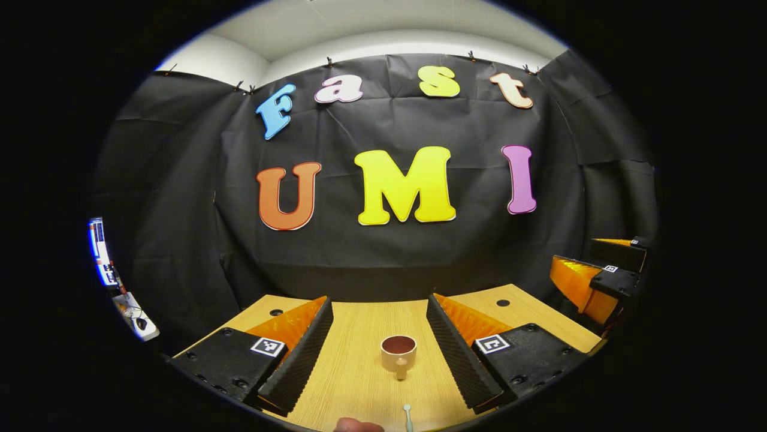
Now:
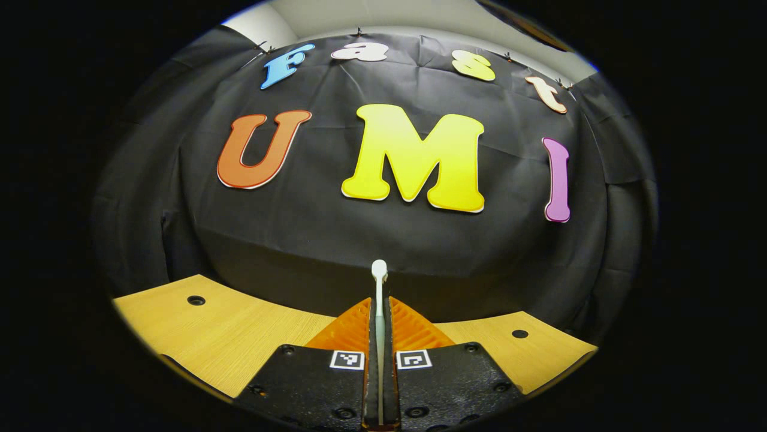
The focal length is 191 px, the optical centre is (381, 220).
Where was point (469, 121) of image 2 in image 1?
[438, 150]
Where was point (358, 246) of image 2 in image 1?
[377, 255]
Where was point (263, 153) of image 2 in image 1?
[295, 202]
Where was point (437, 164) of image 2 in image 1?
[418, 192]
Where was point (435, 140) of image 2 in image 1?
[414, 174]
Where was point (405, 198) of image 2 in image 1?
[400, 219]
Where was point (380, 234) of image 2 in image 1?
[390, 246]
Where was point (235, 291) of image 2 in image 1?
[299, 299]
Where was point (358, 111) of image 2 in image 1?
[355, 160]
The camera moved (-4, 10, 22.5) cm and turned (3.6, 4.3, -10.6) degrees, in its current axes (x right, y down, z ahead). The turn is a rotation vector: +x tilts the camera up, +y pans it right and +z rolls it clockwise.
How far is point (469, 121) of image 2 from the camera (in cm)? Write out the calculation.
Same point in image 1: (438, 150)
Lens distortion: too large to triangulate
Estimated depth ≈ 42.9 cm
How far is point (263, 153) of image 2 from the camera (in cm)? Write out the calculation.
Same point in image 1: (295, 202)
Lens distortion: too large to triangulate
Estimated depth ≈ 39.8 cm
